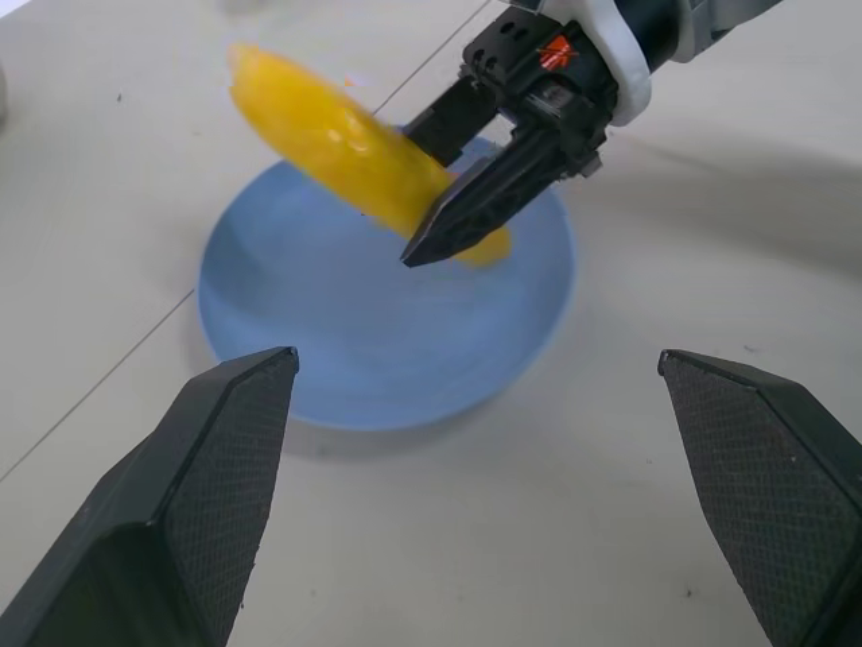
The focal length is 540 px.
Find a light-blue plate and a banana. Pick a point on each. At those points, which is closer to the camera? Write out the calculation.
Light-blue plate: pixel (338, 351), depth ≈ 25.6 cm
Banana: pixel (338, 142), depth ≈ 19.1 cm
Depths: 19.1 < 25.6
Answer: banana
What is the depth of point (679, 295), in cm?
25.7
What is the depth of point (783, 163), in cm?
29.9
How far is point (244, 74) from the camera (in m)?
0.19
